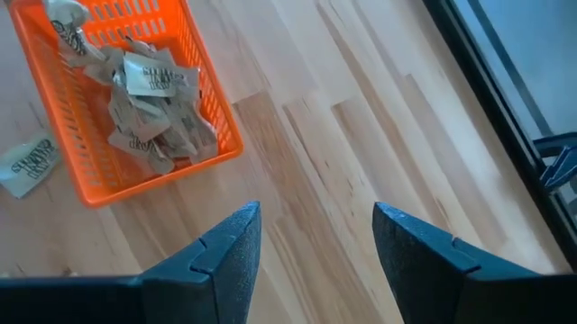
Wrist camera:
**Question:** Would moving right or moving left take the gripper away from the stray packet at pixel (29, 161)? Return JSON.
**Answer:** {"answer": "right"}

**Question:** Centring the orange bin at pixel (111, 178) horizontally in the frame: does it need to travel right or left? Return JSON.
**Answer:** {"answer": "right"}

